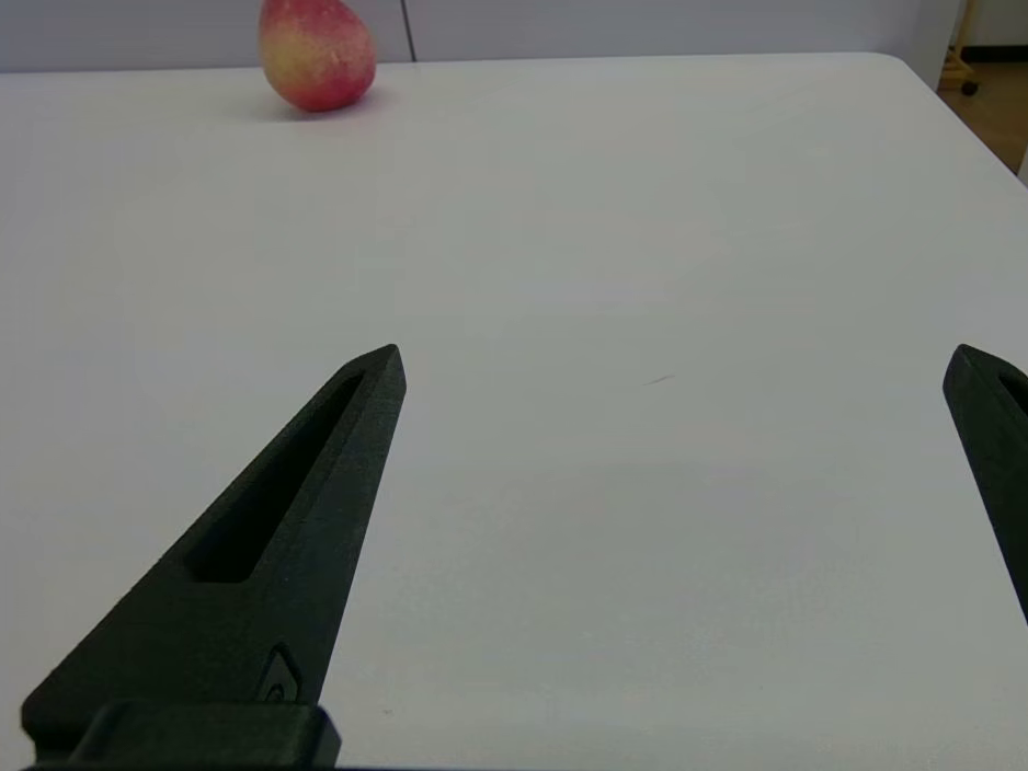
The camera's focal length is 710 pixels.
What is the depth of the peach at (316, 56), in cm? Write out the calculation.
Actual size ~ 7.9 cm
Edge pixels: (260, 56), (375, 56)
Size in the image = 375 - 260 = 115 px
Depth = focal length * actual size / size in the image = 710 * 7.9 / 115 = 48.8 cm
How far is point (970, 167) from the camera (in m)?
0.461
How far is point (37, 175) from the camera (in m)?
0.463
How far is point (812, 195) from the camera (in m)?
0.431
